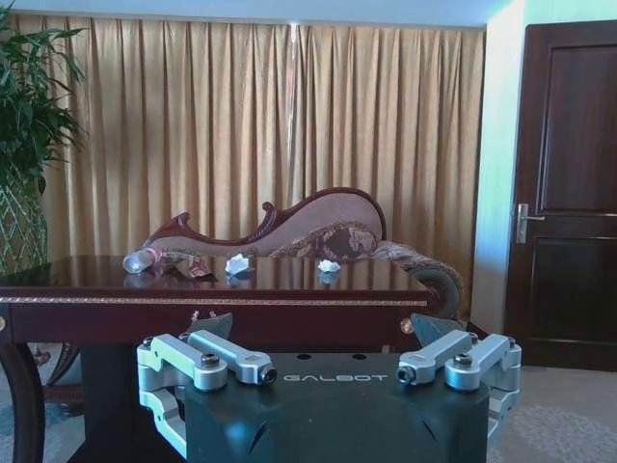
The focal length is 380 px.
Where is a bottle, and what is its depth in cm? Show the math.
Position in the image: (145, 258)
Opposite edges: (124, 268), (159, 250)
Size in the image = sqrt((159 - 124)^2 + (268 - 250)^2) = 39 px
Actual size ≈ 12.7 cm
Distance from the camera = focal length * actual size / size in the image = 380 * 12.7 / 39 = 123.7 cm
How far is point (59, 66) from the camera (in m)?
2.90
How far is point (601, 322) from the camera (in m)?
2.25
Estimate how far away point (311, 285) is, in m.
1.03
